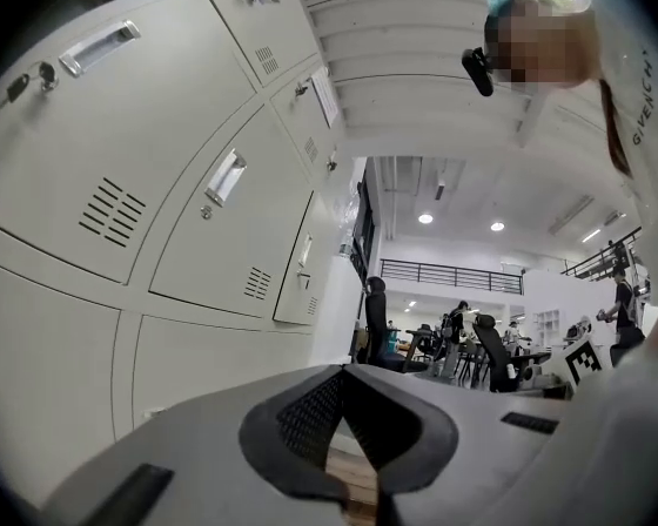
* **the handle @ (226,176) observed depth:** 28 cm
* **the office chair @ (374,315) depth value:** 151 cm
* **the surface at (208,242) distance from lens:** 27 cm
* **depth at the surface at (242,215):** 33 cm
